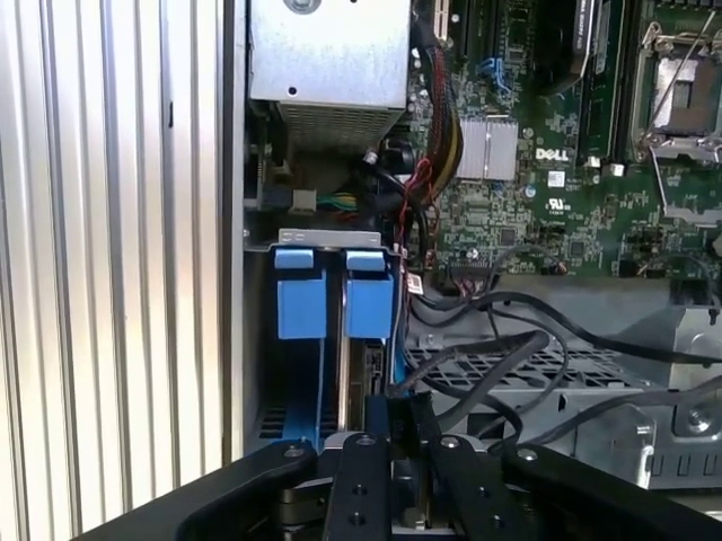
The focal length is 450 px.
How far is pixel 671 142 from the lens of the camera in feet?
1.114

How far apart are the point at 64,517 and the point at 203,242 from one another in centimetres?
24.0

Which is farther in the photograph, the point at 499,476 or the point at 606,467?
the point at 606,467

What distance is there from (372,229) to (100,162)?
0.672 ft

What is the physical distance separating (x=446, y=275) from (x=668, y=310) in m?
0.148

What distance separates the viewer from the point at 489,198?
33.6cm

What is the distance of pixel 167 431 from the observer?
13.59 inches

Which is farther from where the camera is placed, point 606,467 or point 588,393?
point 588,393

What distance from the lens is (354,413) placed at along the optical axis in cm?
20.9

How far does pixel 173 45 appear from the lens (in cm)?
31.8

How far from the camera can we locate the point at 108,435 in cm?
33.9

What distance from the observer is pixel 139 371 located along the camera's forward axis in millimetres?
338

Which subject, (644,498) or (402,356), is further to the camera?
(402,356)

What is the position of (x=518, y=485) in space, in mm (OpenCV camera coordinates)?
(34, 45, 95)

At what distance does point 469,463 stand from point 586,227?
1.005 feet

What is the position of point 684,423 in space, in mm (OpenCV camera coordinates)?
(210, 95, 287)

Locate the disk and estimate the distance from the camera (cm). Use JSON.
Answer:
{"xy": [369, 308], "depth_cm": 19.8}

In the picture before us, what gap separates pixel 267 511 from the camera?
96 millimetres
